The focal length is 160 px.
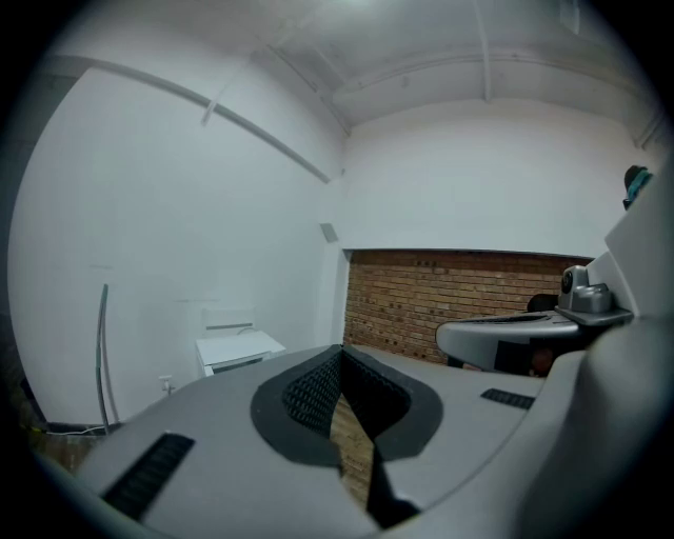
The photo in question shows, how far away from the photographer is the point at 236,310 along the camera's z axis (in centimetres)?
90.6

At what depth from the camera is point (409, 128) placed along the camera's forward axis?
1283 mm

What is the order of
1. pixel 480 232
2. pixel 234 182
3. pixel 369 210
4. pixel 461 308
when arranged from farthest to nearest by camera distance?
pixel 369 210 → pixel 461 308 → pixel 480 232 → pixel 234 182

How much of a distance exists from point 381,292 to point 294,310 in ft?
2.691

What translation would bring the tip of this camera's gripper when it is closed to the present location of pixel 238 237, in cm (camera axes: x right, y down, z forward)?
(-65.2, -24.9, 80.8)

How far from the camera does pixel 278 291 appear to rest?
1.189 metres

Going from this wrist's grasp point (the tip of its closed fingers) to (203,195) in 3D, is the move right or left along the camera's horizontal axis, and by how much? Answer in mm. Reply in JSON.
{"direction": "left", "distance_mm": 788}

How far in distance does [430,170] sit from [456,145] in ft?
1.246

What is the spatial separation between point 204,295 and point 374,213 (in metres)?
1.460

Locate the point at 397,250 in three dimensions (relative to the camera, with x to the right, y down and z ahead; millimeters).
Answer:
(527, -158, 1365)

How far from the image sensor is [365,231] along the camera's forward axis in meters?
1.452

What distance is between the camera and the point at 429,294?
4.063 feet

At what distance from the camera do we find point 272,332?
3.751 feet

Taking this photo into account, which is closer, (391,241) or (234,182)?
(234,182)

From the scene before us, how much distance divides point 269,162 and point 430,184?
4.334 ft

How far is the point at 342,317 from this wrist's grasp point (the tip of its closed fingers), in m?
1.628

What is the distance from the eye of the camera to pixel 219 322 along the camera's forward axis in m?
0.815

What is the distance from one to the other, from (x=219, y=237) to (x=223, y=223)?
0.089 m

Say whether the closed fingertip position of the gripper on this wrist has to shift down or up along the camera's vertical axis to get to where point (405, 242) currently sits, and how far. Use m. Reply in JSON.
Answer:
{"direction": "up", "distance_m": 0.261}

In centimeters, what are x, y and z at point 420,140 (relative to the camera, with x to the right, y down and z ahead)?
(80.9, -125.5, 121.4)

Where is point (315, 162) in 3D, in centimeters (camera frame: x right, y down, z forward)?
(-21.7, -99.0, 132.9)

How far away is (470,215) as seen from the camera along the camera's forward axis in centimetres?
98.9

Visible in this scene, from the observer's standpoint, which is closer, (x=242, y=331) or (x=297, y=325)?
(x=242, y=331)

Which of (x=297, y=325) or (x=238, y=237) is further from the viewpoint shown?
(x=297, y=325)

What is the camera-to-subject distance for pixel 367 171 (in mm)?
1508

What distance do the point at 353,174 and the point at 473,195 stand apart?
46.89 inches

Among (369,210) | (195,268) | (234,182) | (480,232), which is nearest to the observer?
(195,268)
